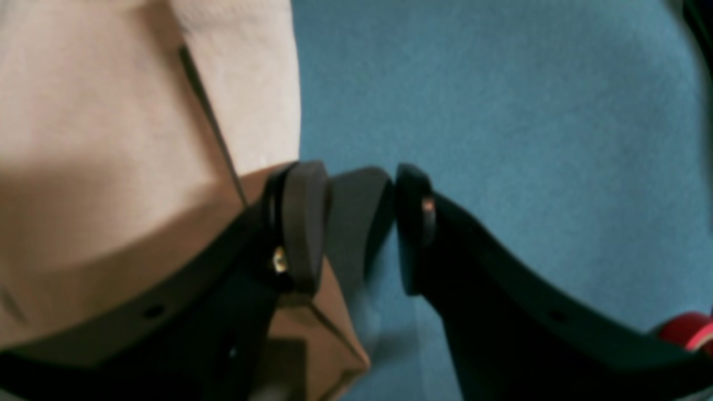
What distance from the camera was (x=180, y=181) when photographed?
4.29 inches

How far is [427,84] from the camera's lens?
11.8 centimetres

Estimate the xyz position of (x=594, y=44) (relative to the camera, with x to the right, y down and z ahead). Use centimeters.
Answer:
(9.5, -6.2, 12.1)

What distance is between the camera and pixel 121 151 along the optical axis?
0.361 ft

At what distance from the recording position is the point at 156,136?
111 millimetres

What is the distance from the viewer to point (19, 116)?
104 millimetres

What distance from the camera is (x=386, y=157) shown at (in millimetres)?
120

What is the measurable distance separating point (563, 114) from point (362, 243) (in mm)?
96

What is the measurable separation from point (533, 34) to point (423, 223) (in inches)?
3.76

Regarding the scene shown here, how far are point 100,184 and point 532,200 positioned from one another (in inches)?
6.47

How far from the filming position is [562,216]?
0.126m

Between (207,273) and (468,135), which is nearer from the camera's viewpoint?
(207,273)

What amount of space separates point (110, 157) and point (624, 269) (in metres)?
0.209

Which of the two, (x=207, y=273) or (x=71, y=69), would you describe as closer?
(x=207, y=273)

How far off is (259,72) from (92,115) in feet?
0.202

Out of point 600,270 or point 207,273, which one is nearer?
point 207,273

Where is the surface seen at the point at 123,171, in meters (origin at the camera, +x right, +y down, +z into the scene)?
(-0.084, -0.011, 0.110)

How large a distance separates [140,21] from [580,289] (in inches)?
7.88

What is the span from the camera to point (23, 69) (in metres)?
0.104

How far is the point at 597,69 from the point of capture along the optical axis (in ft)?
0.399

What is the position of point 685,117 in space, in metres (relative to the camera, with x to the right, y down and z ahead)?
(0.138, -0.035, 0.125)
